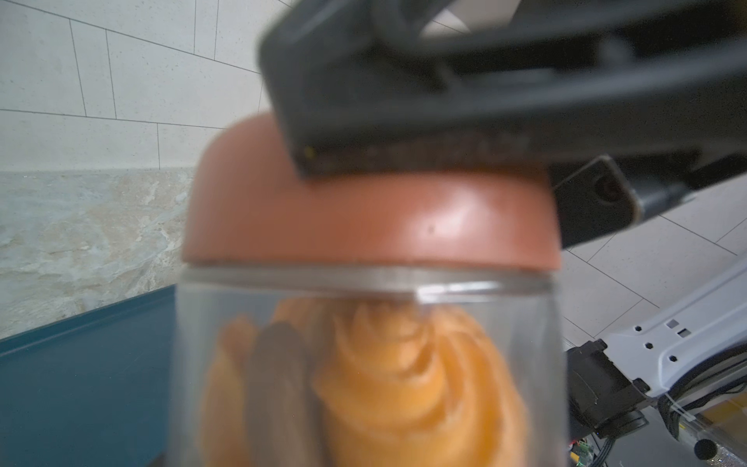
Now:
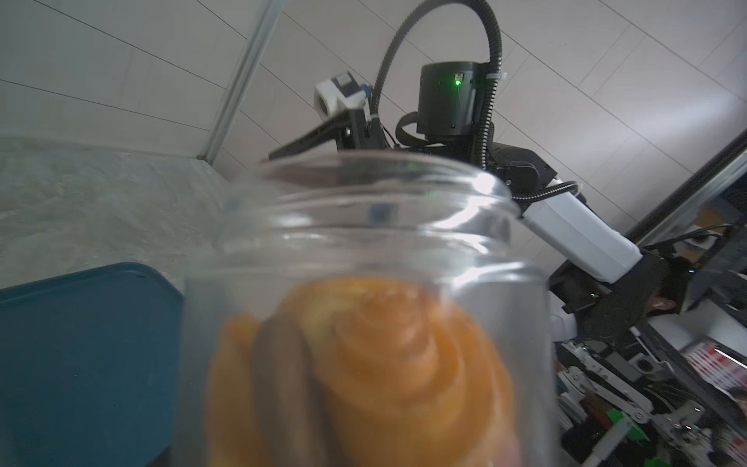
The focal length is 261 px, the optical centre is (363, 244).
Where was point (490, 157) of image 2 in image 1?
moved
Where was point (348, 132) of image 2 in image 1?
moved
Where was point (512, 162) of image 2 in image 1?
moved
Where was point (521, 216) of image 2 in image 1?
moved
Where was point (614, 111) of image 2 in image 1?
out of view
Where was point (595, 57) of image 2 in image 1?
out of view
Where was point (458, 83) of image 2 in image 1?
moved
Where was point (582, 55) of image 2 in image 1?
out of view
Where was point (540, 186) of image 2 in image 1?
moved
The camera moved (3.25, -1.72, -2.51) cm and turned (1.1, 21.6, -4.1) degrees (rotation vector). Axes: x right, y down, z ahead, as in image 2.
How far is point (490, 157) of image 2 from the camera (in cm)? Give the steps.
Match in image 1: it moved, so can't triangulate
Depth by eye ≈ 28.8 cm
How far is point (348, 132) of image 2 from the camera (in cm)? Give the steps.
Match in image 1: it moved, so can't triangulate
Depth by eye ≈ 22.7 cm
